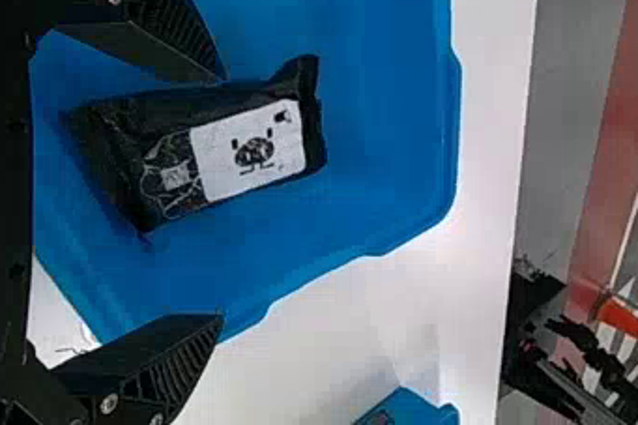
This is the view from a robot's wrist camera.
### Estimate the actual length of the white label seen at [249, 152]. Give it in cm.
6.4

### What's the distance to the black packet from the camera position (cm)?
21.6

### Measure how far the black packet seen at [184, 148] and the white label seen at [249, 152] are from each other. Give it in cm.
3.6

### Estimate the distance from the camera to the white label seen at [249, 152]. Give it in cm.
23.9

